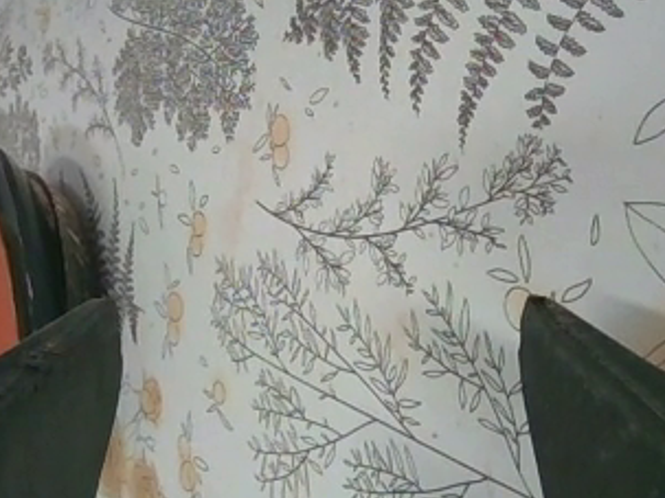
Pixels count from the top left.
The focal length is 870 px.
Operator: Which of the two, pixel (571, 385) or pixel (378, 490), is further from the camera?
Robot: pixel (378, 490)
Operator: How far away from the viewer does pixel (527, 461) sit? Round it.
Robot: 7 inches
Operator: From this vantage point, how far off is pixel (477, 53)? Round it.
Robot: 7 inches
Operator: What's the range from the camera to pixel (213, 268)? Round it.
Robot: 12 inches
